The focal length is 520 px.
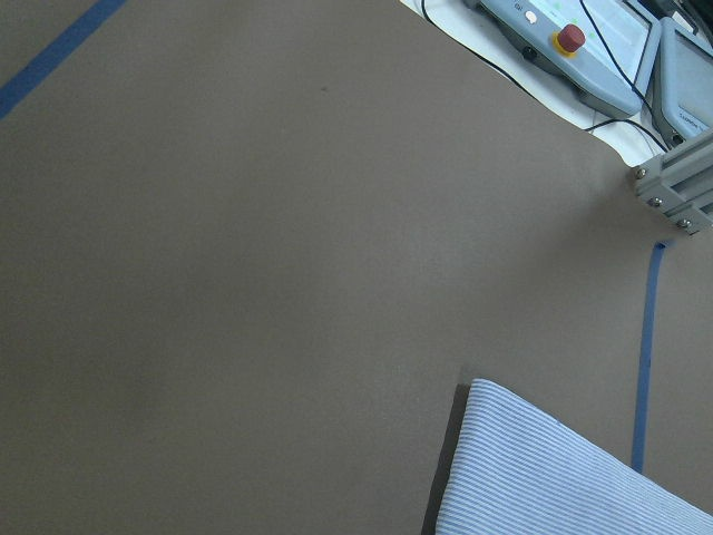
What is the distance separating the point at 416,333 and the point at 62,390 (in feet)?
0.56

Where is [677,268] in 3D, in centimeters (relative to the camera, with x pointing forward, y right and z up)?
(40.6, 25.2, 0.2)

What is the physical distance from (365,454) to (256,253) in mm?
112

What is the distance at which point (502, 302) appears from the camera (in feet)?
1.04

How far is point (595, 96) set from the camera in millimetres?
601

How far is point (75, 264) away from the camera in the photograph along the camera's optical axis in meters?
0.22

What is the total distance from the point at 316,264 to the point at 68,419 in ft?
0.43

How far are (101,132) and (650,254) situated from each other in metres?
0.38

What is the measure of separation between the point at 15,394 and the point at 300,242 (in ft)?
0.46

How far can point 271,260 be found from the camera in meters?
0.26

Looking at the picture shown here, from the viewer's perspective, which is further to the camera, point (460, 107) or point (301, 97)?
point (460, 107)

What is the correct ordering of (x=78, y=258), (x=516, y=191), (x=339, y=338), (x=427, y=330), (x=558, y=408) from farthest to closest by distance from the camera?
(x=516, y=191)
(x=558, y=408)
(x=427, y=330)
(x=339, y=338)
(x=78, y=258)

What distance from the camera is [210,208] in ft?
0.85

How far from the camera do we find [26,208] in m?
0.22

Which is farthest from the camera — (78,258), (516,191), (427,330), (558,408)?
(516,191)

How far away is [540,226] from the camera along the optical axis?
1.168ft

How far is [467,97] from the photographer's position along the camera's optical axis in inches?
14.66

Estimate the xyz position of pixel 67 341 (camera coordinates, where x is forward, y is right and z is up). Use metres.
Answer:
(0.212, -0.119, -0.029)

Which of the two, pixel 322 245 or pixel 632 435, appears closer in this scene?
pixel 322 245

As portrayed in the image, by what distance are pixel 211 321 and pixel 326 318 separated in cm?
5.8

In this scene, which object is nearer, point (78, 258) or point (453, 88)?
point (78, 258)

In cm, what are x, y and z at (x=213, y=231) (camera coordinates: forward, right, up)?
(25.5, -7.1, 1.9)

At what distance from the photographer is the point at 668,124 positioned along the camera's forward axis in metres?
0.64
